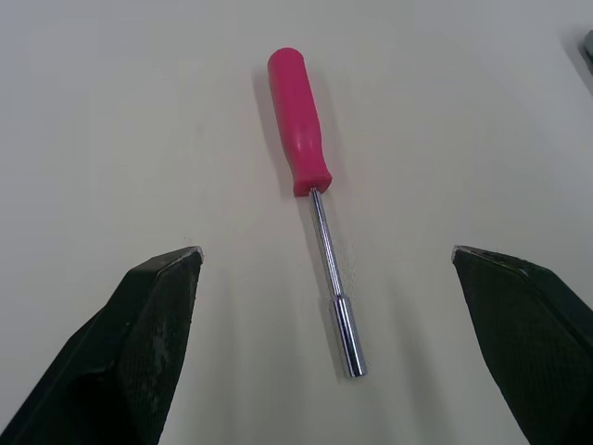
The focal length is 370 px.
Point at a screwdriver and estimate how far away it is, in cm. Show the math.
Location: (297, 118)
Endpoints: (281, 49), (357, 376)
Apparent size = sqrt((357 - 281)**2 + (376 - 49)**2) = 336 px
Actual size ~ 16.2 cm
Depth = focal length * actual size / apparent size = 370 * 16.2 / 336 = 17.8 cm
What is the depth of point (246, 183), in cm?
18.1
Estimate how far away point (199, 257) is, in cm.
10.2
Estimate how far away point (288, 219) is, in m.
0.176
